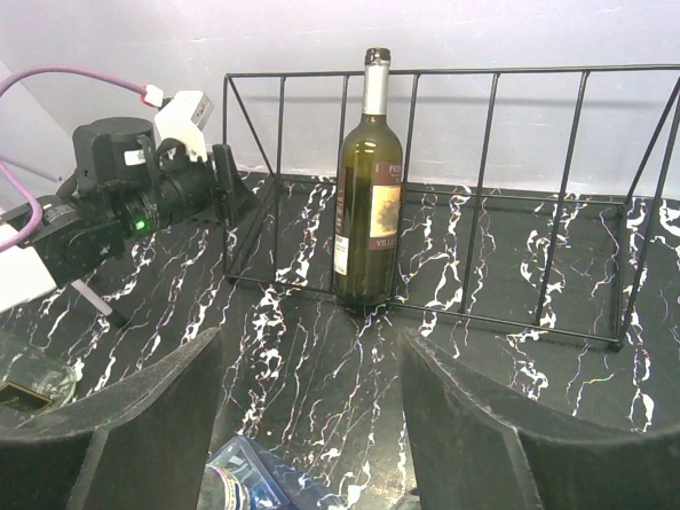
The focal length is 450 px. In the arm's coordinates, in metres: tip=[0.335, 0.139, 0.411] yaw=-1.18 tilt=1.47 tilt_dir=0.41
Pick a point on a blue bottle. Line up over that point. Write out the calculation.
Blue bottle: at (259, 503)
Spot straight below the gripper: (407, 507)
Gap right in the image: about -0.058 m
Gap up in the image: about -0.032 m
Image right, in the arm's axes = (cos(yaw), sin(yaw)) = (cos(-1.18), sin(-1.18)) = (0.381, -0.925)
Image up, in the arm's axes = (-sin(yaw), cos(yaw)) = (0.925, 0.381)
Move = gap right * image right + gap up * image up = -0.058 * (0.381, -0.925) + (-0.032) * (0.925, 0.381) = (-0.052, 0.041) m
Goal = tip + move = (0.335, 0.139) + (-0.052, 0.041) = (0.283, 0.180) m
Distance to move = sqrt((-0.052)^2 + 0.041^2) = 0.066 m
Already lined up (within 0.02 m)? 0.066 >= 0.02, so no
